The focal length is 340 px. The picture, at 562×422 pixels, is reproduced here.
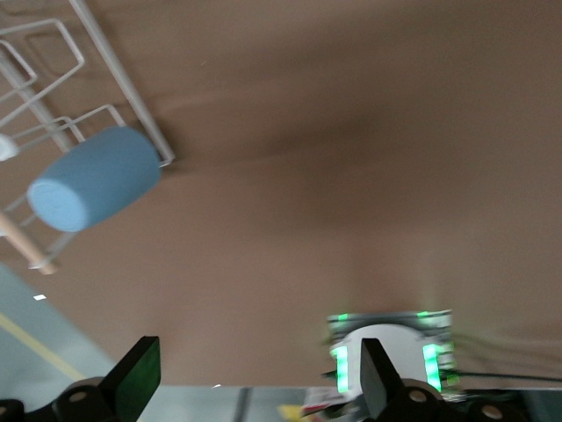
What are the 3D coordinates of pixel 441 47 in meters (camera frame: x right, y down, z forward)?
(0.141, -0.150, 0.303)

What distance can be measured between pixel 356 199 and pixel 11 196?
1.674 feet

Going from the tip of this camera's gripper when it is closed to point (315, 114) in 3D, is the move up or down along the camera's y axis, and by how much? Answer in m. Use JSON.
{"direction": "up", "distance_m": 0.168}

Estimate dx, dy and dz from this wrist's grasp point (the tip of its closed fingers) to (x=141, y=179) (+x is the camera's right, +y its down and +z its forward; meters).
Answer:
(-0.141, -0.100, 0.198)

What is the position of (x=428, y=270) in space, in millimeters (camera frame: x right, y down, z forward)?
(204, 79, 480)

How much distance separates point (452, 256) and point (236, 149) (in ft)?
1.04

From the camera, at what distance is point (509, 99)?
1.056 ft

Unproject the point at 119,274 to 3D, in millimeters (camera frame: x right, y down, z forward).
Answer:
(-290, 106, 599)

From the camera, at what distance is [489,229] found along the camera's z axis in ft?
1.38

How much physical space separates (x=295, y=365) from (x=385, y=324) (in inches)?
9.70

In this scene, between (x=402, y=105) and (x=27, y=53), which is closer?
(x=402, y=105)

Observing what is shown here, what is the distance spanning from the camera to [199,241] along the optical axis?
51.2 centimetres

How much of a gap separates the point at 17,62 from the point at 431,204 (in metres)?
0.50

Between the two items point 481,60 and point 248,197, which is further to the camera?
point 248,197

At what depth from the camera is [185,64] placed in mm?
347

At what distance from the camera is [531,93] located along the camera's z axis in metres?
0.32

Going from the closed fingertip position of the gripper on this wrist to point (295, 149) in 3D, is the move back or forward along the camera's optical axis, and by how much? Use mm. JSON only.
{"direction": "forward", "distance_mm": 225}

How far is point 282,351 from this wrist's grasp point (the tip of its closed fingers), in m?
0.56

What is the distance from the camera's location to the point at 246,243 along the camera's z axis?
0.50 meters

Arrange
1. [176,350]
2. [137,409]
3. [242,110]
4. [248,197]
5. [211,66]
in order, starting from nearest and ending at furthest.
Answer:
[137,409]
[211,66]
[242,110]
[248,197]
[176,350]

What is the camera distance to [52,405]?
101 millimetres

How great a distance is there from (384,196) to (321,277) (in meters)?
0.17

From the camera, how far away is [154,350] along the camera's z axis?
0.475 ft

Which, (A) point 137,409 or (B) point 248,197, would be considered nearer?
(A) point 137,409

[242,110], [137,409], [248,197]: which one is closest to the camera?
[137,409]

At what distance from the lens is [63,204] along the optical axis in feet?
0.94

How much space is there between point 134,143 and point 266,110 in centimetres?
14.7
